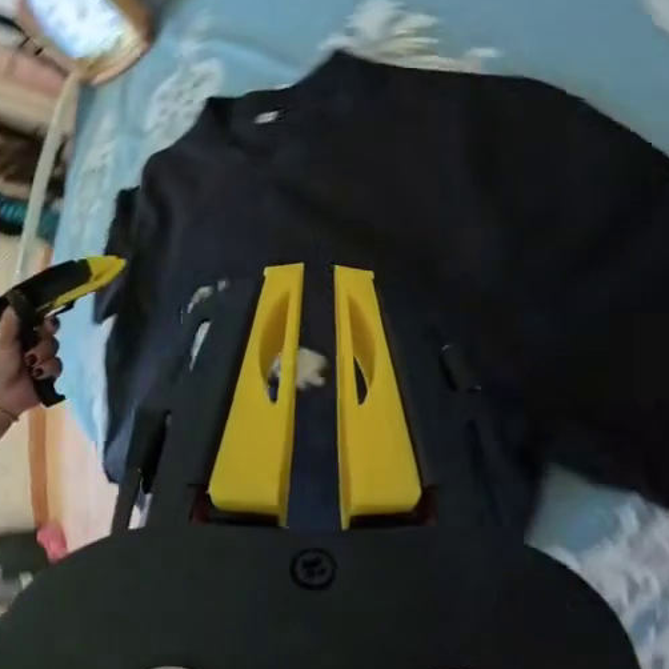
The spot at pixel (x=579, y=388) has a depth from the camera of 20.0 cm.
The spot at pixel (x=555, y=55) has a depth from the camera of 19.7 cm.
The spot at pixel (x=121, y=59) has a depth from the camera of 65.2 cm.
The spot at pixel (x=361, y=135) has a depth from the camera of 28.1 cm.
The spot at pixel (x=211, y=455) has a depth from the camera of 6.8 cm.
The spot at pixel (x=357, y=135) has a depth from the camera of 28.4 cm.
